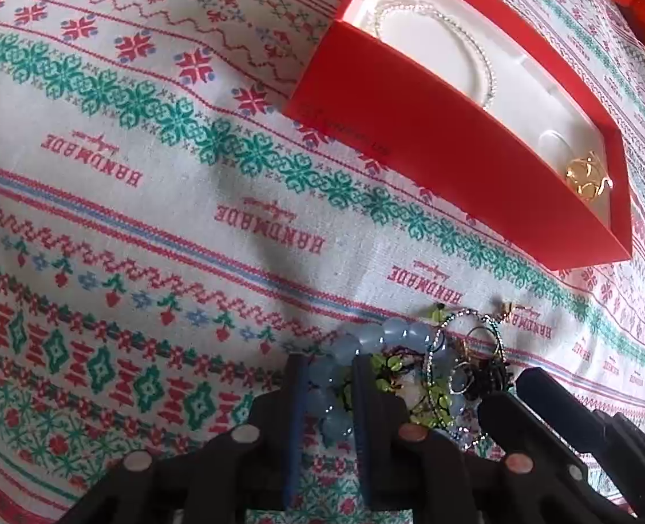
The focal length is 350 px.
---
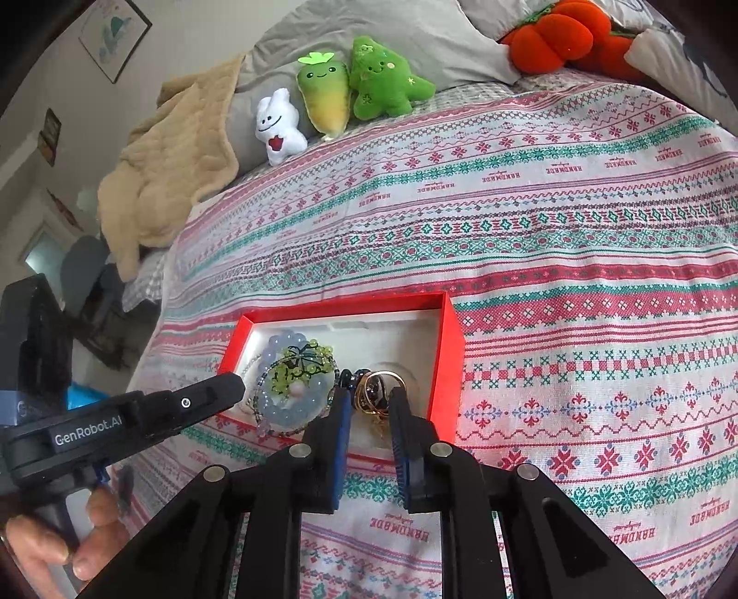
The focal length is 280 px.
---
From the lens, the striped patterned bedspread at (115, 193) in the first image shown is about 10 centimetres away.
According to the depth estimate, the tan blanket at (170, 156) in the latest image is 66 centimetres from the camera.
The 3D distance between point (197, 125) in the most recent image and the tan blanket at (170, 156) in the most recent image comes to 15 centimetres.
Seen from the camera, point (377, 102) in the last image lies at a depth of 42 centimetres.
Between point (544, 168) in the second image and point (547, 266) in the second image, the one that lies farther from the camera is point (544, 168) in the second image.
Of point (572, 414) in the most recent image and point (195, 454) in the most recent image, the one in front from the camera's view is point (572, 414) in the most recent image.
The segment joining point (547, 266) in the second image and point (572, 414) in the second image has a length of 10 centimetres.
